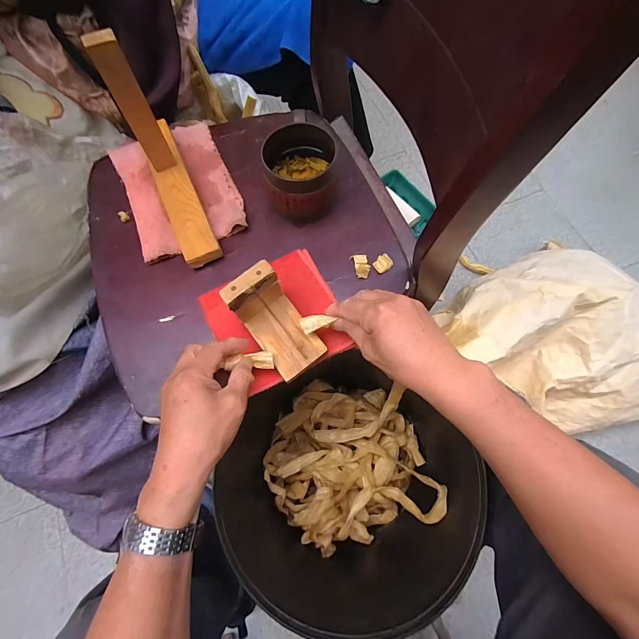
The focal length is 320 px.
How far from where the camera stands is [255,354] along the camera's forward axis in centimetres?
35.2

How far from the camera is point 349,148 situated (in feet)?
1.689

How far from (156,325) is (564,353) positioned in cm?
67.8

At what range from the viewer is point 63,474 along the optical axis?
46.2cm

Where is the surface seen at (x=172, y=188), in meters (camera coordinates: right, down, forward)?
(-0.206, -0.184, 0.450)

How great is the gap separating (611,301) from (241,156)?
2.171ft

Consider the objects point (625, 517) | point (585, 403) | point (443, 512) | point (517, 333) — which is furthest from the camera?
point (585, 403)

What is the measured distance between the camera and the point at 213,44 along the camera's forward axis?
61.7 centimetres

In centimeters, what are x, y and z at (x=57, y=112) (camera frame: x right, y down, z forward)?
(-49.1, -38.8, 60.2)

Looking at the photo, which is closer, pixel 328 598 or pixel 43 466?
pixel 43 466

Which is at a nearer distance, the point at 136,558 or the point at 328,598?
the point at 136,558

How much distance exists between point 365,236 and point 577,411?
562 millimetres

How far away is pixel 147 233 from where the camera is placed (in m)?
0.439

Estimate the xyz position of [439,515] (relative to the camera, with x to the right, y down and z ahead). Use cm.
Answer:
(16.8, 27.5, 45.0)

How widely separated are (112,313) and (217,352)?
19.1 centimetres

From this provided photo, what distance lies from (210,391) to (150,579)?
136 millimetres

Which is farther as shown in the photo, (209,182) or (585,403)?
(585,403)

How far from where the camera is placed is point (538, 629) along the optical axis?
0.291 metres

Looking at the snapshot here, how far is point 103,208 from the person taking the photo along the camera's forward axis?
46.7 cm

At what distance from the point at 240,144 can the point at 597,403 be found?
31.46 inches

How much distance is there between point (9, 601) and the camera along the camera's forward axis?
71.8cm

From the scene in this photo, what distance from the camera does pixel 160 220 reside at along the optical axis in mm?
447

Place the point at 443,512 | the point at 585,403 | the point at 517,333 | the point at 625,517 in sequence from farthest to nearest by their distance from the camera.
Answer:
the point at 585,403, the point at 517,333, the point at 443,512, the point at 625,517
